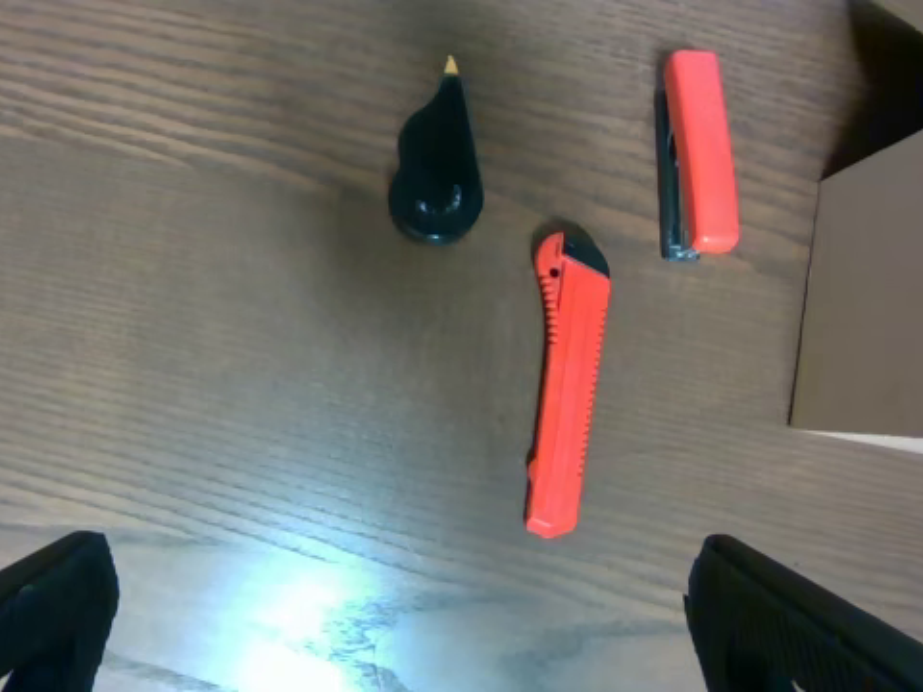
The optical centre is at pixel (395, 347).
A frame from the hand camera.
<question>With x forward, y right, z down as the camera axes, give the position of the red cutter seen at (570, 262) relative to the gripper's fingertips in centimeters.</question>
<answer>[21.1, 8.6, -7.5]</answer>
